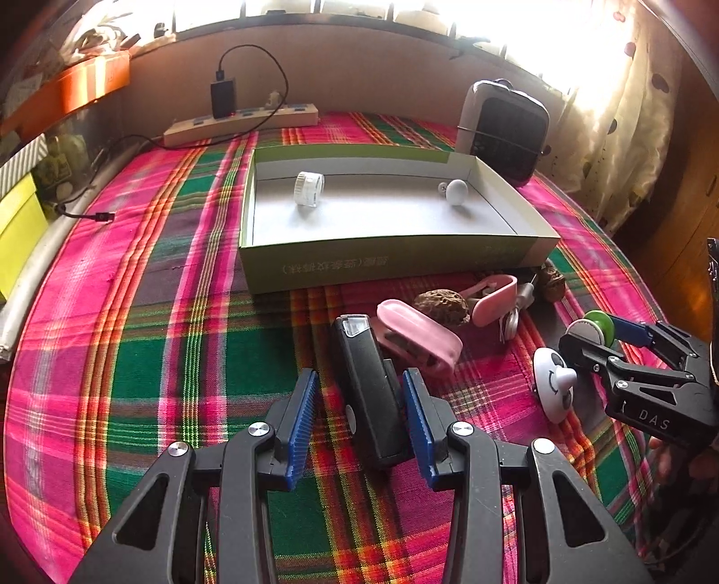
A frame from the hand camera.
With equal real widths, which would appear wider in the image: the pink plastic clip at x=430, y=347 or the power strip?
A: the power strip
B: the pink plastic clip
B: the pink plastic clip
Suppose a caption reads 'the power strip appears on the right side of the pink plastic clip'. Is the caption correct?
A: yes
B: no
B: no
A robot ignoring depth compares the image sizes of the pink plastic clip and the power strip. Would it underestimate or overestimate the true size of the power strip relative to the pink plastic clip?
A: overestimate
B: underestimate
B: underestimate
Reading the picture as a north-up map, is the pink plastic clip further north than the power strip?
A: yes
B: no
B: no
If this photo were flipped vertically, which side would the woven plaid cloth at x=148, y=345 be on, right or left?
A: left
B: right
A: left
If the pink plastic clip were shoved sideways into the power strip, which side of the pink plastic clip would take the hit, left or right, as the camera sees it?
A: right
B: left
B: left
